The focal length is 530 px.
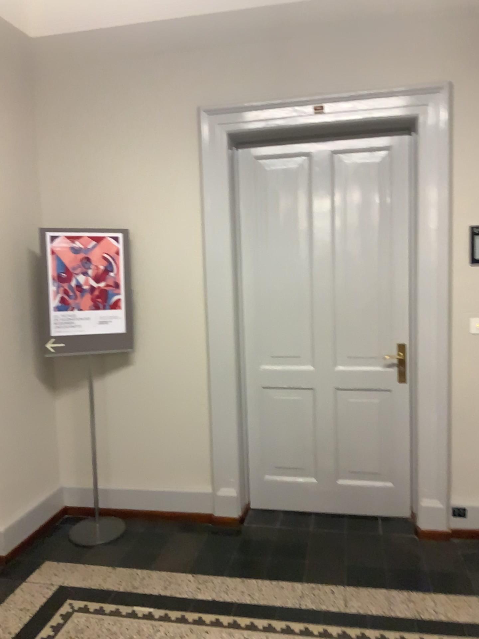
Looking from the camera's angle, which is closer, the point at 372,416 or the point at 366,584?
the point at 366,584

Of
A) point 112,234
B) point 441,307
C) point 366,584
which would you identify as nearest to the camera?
point 366,584

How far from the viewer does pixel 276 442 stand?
11.1 ft

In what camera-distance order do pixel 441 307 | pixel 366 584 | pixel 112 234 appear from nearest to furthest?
pixel 366 584, pixel 441 307, pixel 112 234

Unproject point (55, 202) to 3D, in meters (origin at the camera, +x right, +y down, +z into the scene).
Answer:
(-1.15, -0.69, 3.34)

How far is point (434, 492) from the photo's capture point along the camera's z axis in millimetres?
3070

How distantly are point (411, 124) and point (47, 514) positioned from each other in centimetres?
309

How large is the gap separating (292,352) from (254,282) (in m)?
0.49

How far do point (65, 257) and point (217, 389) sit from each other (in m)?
1.17

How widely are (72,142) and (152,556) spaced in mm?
2471

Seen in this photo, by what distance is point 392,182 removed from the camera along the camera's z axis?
3.11 metres

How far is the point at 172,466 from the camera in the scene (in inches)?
132

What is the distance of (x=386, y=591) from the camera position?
2.51 m

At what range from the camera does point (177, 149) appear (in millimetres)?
3164

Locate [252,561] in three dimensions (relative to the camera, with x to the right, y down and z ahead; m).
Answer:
(0.07, 1.31, 2.81)

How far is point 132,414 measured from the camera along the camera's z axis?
3377 millimetres

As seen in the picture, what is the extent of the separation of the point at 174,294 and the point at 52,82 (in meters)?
1.51

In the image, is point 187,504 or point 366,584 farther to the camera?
point 187,504

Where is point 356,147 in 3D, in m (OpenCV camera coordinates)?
(0.69, -0.97, 3.12)

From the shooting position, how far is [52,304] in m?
3.08

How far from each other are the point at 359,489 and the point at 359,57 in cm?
252

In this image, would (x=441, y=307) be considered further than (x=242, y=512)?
No

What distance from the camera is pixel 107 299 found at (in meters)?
3.15
